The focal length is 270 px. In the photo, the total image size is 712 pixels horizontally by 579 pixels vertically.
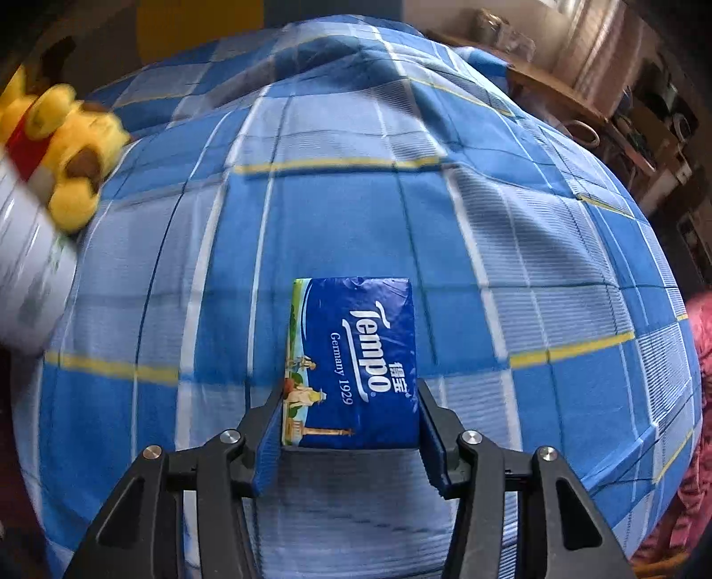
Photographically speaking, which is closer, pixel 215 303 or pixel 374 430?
pixel 374 430

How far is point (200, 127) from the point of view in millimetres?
218

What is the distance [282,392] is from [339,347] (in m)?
0.03

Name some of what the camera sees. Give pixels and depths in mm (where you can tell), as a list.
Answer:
- can (27, 276)
- blue Tempo tissue pack (356, 339): 103 mm
- blue checked cloth (356, 214): 170 mm

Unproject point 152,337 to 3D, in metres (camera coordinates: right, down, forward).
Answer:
(-0.117, 0.016, 0.131)

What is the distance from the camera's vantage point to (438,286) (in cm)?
15.2

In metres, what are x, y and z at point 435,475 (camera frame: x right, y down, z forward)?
(0.027, 0.051, 0.071)

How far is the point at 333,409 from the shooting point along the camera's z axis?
0.09 metres

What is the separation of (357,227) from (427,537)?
179mm

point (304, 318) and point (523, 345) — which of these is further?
point (523, 345)

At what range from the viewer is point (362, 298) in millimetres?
109

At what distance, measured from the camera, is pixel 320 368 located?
9.9 centimetres

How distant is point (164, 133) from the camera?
21.9 centimetres

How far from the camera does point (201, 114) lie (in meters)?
0.29

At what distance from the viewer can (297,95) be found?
242mm

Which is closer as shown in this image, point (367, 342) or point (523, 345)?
point (367, 342)

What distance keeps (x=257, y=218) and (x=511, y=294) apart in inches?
6.73

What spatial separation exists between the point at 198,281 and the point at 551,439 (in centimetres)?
22.9
